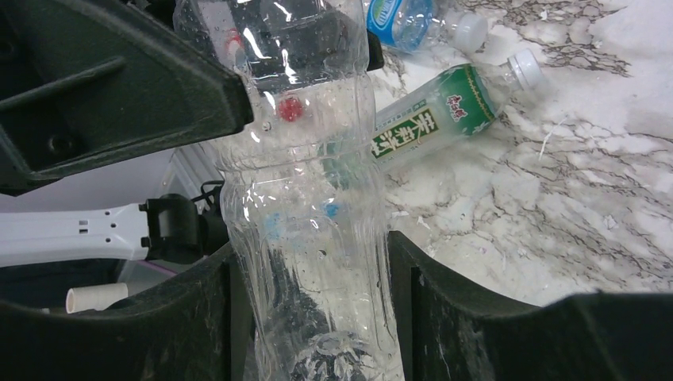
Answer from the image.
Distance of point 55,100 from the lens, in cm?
10.7 centimeters.
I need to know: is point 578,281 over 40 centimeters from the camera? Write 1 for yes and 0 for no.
0
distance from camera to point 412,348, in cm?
9.6 centimeters.
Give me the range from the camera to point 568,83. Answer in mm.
293 millimeters.
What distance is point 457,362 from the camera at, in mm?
61 millimeters.
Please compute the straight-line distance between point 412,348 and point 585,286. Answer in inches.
9.8 inches.
